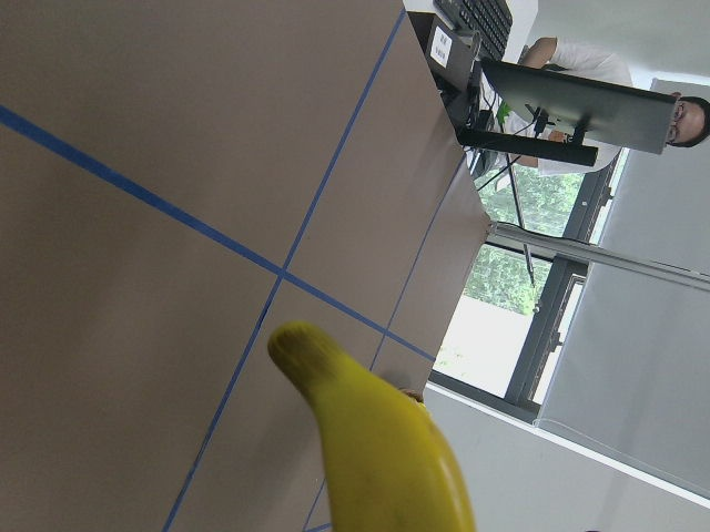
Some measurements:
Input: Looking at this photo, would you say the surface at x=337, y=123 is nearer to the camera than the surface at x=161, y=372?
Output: no
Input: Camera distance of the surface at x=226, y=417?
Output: 63.1cm
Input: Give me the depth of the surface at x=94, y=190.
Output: 39.6cm
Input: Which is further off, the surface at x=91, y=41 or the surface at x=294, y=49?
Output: the surface at x=294, y=49
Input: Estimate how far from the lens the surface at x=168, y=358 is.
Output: 51.5cm
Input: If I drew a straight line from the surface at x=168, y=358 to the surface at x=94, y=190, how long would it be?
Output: 19.2cm
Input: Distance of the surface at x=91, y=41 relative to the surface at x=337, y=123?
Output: 33.0cm
